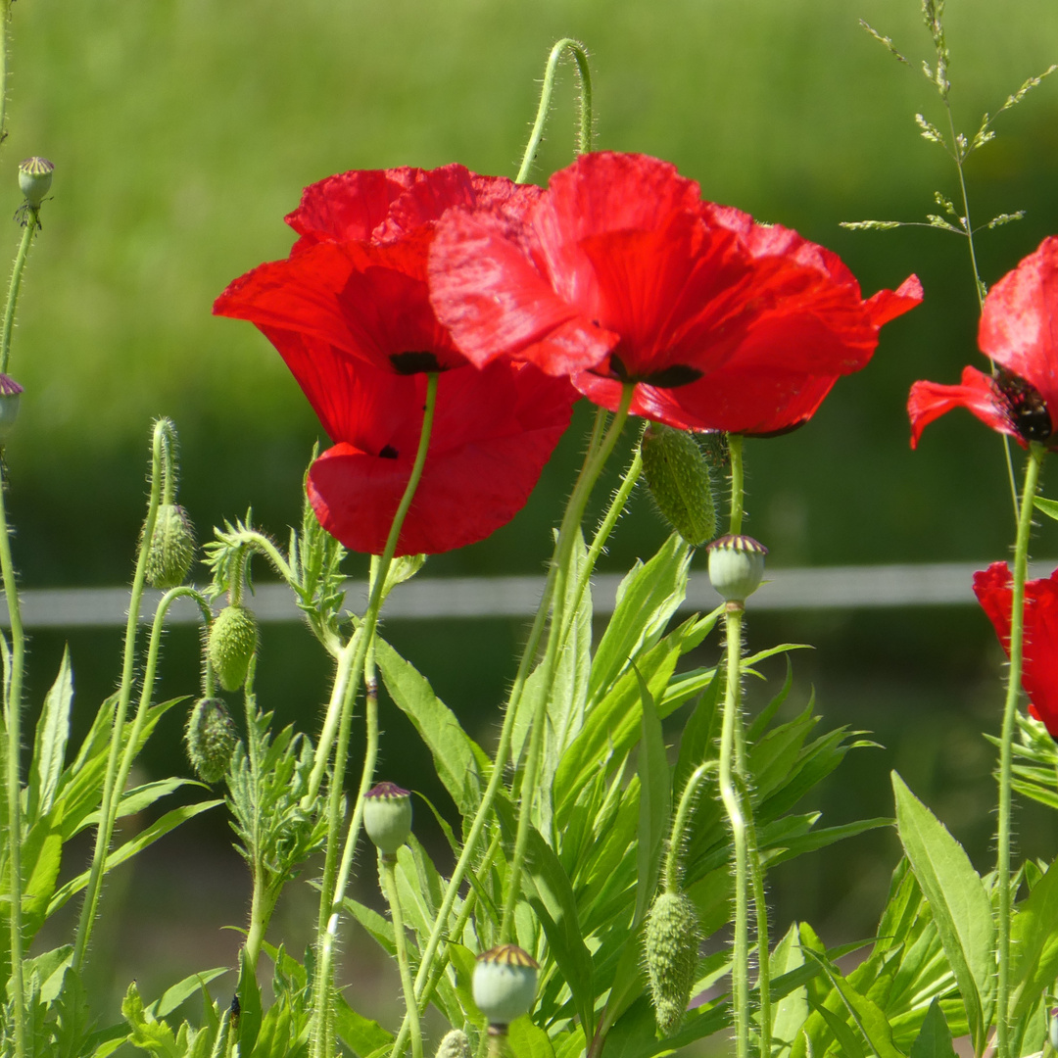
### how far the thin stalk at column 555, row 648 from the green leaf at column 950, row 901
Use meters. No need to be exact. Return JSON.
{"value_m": 0.09}

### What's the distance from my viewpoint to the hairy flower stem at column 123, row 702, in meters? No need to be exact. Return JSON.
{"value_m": 0.47}

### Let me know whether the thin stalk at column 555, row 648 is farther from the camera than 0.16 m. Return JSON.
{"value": true}

